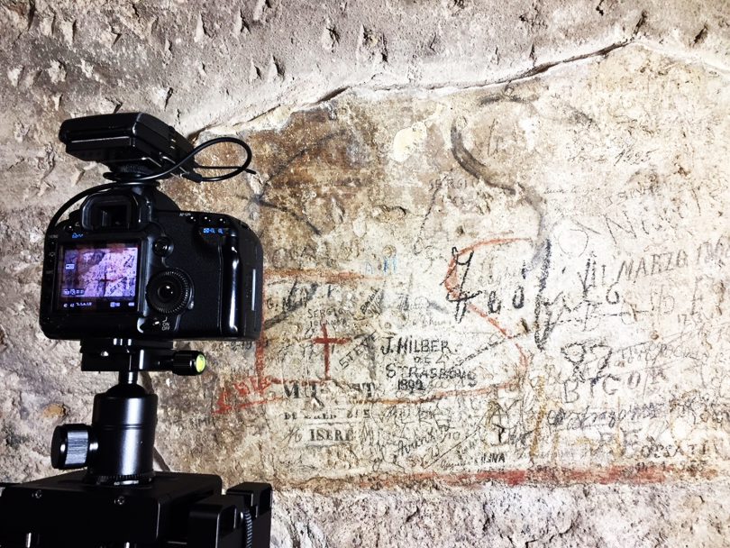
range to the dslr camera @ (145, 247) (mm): 633
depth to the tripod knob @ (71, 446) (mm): 597
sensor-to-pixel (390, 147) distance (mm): 818
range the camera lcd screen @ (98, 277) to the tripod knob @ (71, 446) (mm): 122
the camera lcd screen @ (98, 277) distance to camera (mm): 633
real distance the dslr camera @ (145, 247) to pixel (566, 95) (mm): 415
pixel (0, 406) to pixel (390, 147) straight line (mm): 444
